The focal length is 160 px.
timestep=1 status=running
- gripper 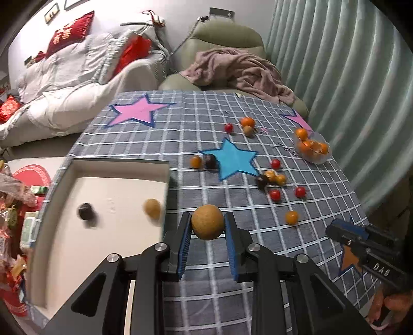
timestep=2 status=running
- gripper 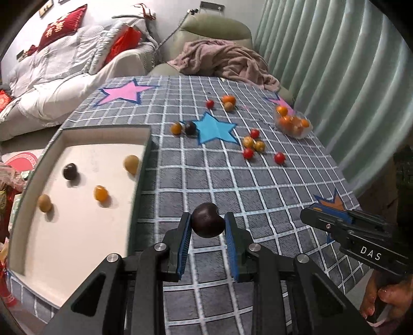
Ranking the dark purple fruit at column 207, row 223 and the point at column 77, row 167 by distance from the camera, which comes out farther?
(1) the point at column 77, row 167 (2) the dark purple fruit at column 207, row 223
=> 1
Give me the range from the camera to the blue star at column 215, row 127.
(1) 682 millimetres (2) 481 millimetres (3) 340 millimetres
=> 3
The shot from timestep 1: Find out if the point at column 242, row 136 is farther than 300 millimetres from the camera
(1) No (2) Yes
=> 2
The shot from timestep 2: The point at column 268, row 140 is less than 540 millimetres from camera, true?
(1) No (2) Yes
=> 2
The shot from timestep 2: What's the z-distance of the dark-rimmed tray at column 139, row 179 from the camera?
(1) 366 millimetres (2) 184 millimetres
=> 2
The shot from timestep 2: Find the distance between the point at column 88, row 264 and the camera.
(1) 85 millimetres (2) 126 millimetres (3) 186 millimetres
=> 2
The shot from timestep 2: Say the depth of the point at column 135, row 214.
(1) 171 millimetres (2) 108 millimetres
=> 1
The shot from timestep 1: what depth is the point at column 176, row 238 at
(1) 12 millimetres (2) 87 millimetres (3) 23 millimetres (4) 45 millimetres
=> 2
